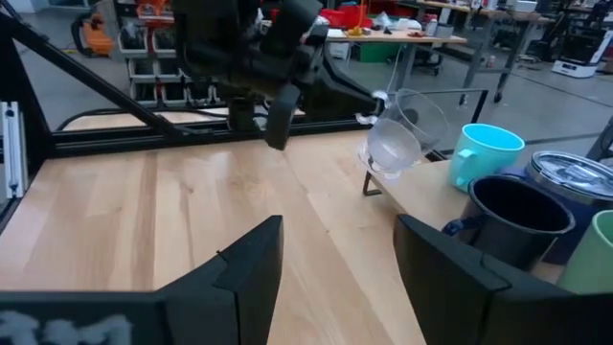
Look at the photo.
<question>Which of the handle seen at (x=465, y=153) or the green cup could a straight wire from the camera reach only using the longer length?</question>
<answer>The handle.</answer>
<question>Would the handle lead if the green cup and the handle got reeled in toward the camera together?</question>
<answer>No.</answer>
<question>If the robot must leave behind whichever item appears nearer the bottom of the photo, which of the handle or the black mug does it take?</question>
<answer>The handle.</answer>
